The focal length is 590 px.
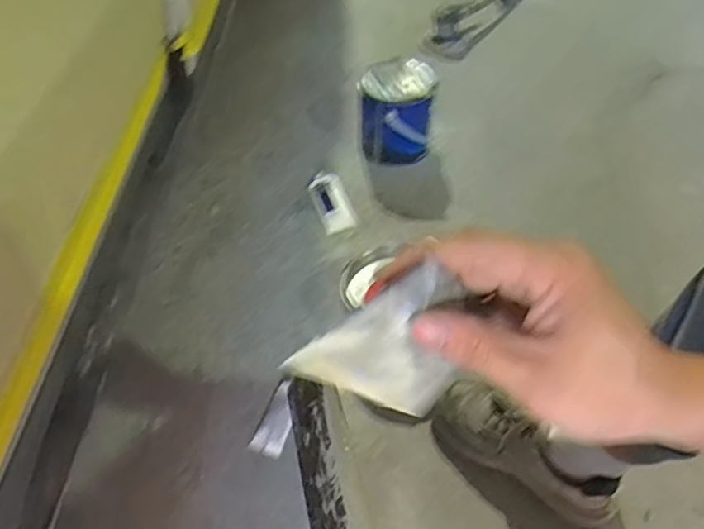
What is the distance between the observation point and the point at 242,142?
3.884 ft

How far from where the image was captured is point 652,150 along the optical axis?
3.575ft

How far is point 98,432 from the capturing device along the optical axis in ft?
2.674

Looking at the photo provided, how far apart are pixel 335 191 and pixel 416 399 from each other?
81.9 cm

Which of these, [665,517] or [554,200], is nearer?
[665,517]

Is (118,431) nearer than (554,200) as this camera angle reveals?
Yes

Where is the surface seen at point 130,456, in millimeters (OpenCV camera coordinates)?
(-299, 259, 800)

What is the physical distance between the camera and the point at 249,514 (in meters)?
0.760

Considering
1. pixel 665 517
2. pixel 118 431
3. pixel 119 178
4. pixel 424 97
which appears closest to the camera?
pixel 119 178

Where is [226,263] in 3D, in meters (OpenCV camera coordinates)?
(-0.222, -0.002, 1.052)

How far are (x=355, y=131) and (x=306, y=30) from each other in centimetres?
44.4

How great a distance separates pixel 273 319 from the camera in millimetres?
968

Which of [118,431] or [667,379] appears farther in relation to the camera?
[118,431]

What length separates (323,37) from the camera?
58.71 inches

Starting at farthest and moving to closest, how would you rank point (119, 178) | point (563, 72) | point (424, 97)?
point (563, 72), point (424, 97), point (119, 178)

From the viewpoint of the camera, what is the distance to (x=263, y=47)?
155.7 cm

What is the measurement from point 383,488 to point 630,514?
30.9cm

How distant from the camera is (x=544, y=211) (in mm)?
1357

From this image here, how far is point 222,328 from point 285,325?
103 millimetres

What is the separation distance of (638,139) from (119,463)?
1.051 metres

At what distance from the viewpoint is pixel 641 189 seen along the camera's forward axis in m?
1.158

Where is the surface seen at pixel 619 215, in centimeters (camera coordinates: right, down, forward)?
(55.6, -10.2, 123.5)

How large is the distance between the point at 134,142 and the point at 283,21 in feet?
3.880
